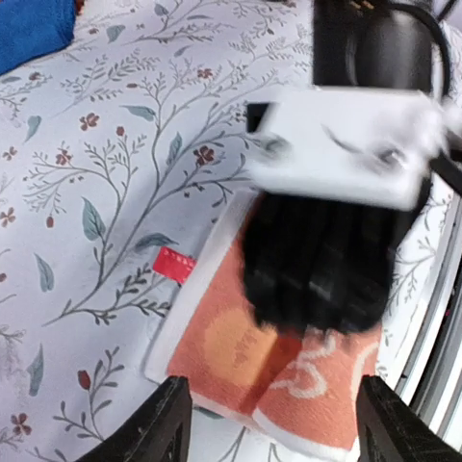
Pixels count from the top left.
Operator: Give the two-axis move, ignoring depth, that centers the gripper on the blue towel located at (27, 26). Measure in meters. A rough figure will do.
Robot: Left by 0.21 m / up by 0.16 m
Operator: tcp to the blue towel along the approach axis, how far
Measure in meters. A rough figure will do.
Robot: 0.18 m
